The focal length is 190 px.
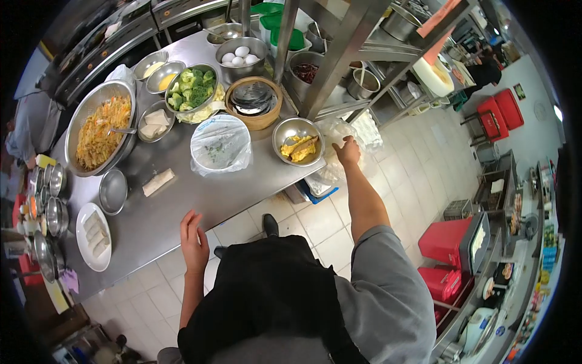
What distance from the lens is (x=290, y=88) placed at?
553mm

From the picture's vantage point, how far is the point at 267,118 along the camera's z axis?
513 mm

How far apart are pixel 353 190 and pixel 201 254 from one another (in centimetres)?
40.2

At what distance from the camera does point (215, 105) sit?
478 millimetres

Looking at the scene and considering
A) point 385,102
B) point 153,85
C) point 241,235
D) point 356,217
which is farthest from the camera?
point 385,102

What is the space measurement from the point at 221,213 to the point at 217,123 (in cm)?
26.5

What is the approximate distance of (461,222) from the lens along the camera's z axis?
1.34 m

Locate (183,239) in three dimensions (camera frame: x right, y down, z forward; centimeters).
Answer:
(-23.9, 11.8, 38.0)

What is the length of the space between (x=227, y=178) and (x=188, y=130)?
21.8 cm

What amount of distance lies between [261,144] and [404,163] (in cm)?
163.4

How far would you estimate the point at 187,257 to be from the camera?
37.7 cm

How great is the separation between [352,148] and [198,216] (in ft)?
1.66

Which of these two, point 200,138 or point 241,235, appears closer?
point 200,138

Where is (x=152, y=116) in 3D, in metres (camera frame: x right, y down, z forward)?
(-0.435, -0.240, 0.461)

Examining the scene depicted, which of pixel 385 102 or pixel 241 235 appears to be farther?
pixel 385 102

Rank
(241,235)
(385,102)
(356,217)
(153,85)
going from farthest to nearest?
1. (385,102)
2. (241,235)
3. (153,85)
4. (356,217)

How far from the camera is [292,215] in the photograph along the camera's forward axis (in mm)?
1369

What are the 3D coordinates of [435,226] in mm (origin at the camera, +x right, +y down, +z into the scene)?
(1671, 415, 1557)

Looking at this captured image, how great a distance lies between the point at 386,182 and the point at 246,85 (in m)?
1.43

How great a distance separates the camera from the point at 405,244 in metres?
1.53

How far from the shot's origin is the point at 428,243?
1.47 m

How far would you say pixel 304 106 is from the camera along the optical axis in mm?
530
